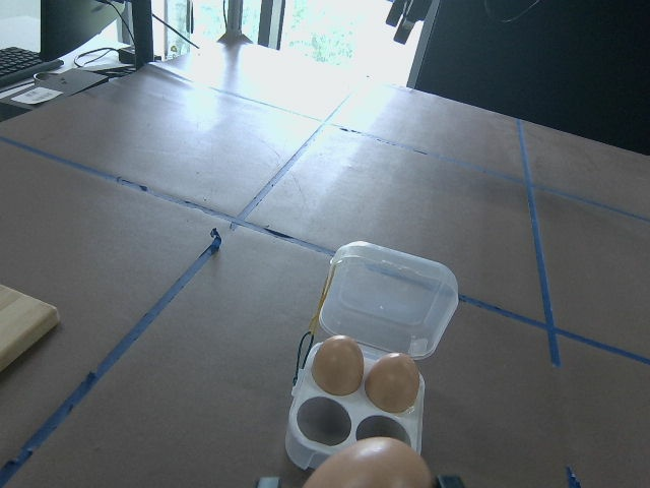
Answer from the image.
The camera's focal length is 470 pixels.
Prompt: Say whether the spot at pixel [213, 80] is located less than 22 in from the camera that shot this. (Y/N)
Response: N.

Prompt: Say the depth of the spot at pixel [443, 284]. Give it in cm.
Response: Close to 35.7 cm.

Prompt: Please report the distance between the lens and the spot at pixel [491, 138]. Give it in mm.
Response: About 1049 mm from the camera.

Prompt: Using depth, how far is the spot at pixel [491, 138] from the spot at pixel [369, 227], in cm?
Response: It's about 54.2 cm.

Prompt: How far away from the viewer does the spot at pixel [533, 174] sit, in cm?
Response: 92.7 cm, roughly.

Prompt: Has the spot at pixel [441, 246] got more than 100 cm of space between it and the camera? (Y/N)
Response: N.

